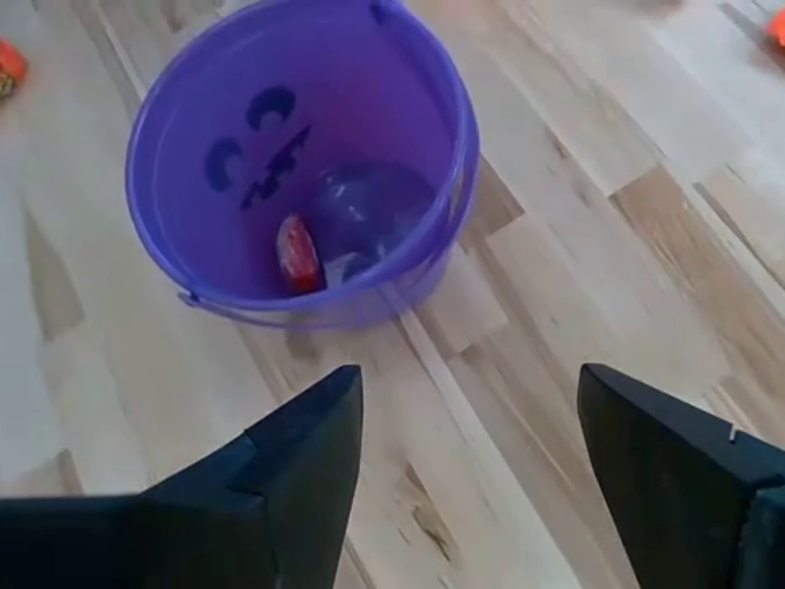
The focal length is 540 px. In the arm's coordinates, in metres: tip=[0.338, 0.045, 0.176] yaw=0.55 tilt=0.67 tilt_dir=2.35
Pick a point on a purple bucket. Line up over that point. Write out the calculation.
Purple bucket: pixel (313, 87)
Where the gripper would land: (515, 429)
Error right in the picture: about -0.096 m
Error up in the picture: about 0.174 m
Picture right, in the arm's axes = (cos(yaw), sin(yaw)) = (cos(0.55), sin(0.55)) = (0.853, 0.523)
Picture up, in the arm's axes = (-sin(yaw), cos(yaw)) = (-0.523, 0.853)
Move = error right * picture right + error up * picture up = -0.096 * (0.853, 0.523) + 0.174 * (-0.523, 0.853) = (-0.173, 0.098) m
Goal = tip + move = (0.338, 0.045) + (-0.173, 0.098) = (0.165, 0.143) m
Length of the move = sqrt((-0.173)^2 + 0.098^2) = 0.199 m
Lined up already (within 0.02 m)? 0.199 >= 0.02, so no
